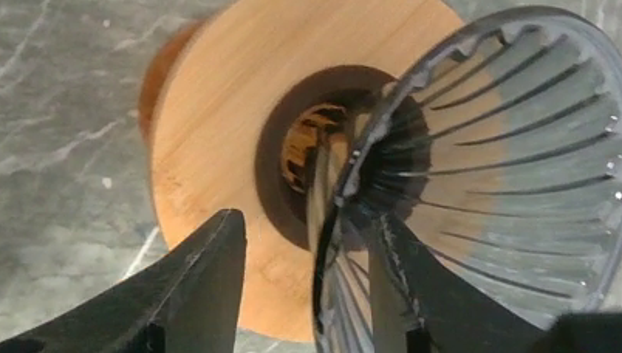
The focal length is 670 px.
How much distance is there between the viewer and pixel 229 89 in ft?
0.632

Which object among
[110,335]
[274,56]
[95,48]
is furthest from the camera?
[95,48]

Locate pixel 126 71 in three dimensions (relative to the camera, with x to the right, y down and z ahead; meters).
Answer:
(-0.087, -0.049, 0.317)

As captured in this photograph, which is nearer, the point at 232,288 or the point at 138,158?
the point at 232,288

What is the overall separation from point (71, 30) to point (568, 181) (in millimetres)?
227

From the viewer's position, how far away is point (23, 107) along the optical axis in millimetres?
304

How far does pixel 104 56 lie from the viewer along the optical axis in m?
0.312

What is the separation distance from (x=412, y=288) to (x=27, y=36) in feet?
0.842

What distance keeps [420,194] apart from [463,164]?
0.019 metres

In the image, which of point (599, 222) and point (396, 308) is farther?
point (599, 222)

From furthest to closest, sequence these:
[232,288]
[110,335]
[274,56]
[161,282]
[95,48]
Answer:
[95,48] → [274,56] → [232,288] → [161,282] → [110,335]

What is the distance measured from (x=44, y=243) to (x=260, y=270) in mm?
157

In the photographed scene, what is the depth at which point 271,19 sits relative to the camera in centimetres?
19.3

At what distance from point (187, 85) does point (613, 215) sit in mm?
120

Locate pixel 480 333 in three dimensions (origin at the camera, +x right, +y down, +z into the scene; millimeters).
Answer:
(20, 18, 79)

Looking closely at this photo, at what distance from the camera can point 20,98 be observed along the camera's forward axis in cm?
30.3

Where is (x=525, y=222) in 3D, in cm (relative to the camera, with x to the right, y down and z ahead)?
(6.1, 1.3, 19.2)

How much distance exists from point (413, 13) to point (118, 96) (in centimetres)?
16.6

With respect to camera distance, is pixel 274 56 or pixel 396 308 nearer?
pixel 396 308

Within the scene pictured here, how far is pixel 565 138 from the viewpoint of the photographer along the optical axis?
0.175 meters

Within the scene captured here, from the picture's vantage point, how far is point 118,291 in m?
0.098

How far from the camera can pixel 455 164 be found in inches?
7.95

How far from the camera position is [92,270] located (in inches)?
13.07
